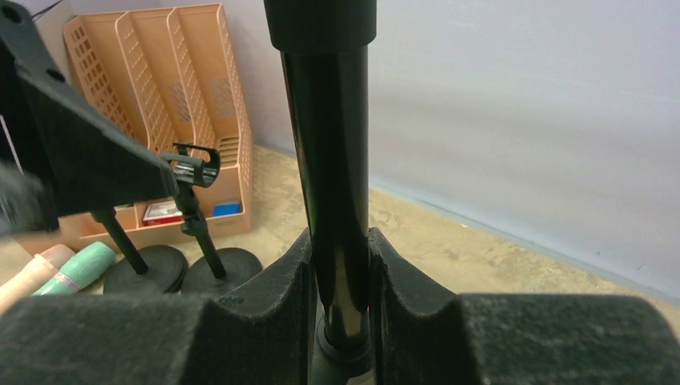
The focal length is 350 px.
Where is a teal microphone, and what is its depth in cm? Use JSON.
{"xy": [88, 264], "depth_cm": 48.5}
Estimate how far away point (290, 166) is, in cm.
70.2
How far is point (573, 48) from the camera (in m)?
0.384
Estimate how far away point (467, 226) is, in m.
0.557
